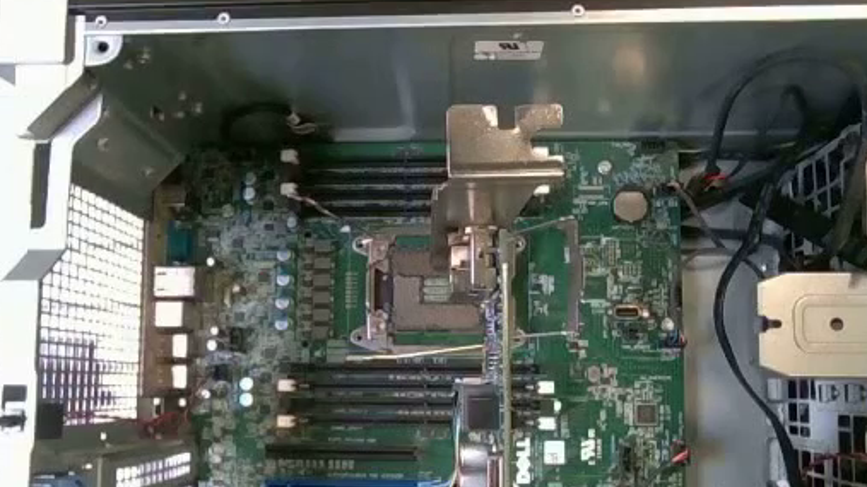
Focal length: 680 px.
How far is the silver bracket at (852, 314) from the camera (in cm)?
30.7
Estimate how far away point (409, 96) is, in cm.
34.8
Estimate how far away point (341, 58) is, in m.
0.299
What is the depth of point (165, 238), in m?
0.399
